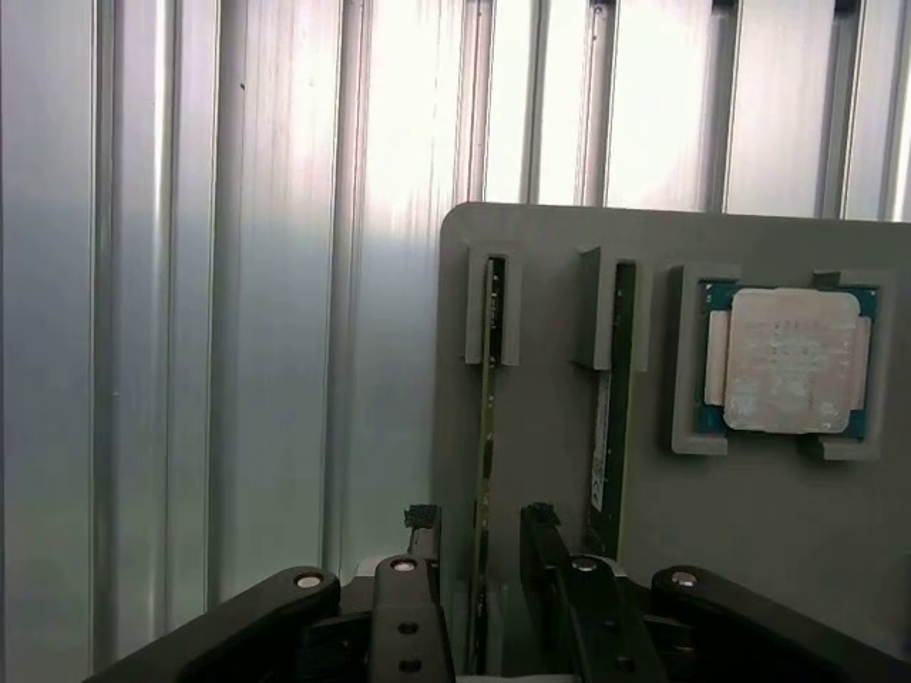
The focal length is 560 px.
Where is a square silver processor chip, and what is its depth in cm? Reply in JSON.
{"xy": [794, 337], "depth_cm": 16.6}
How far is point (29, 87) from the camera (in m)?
0.182
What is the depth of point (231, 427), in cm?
18.9
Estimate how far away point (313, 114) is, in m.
0.183
